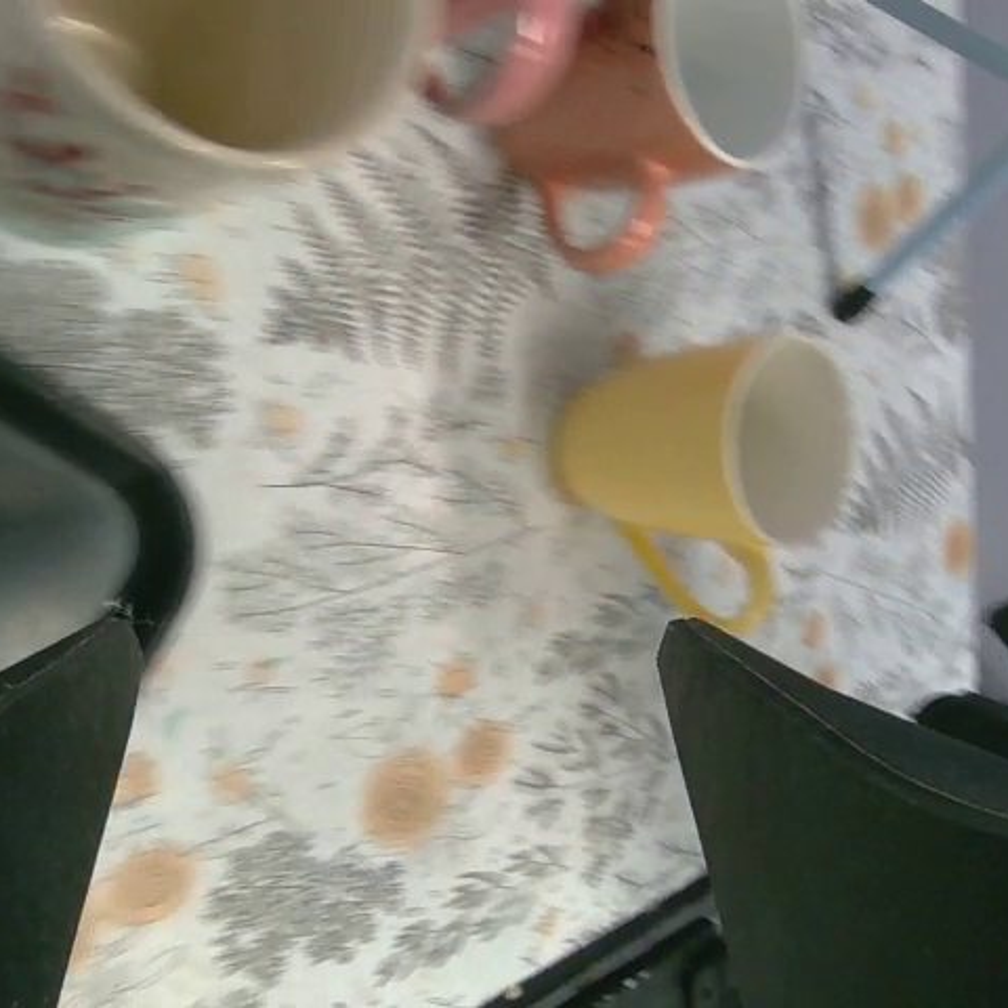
Q: Is the yellow mug too wide to fit between the fingers when they open to 0.05 meters? (yes/no)
A: yes
Q: In which direction, left or right, would the yellow mug need to slide to be horizontally centred in this wrist-camera image?
A: left
Q: Which 3D move takes the mug handle at column 750, row 555 to the yellow mug at column 706, row 435, stated as camera left/right, up/down and forward/back distances?
A: left by 0.025 meters, up by 0.044 meters, back by 0.024 meters
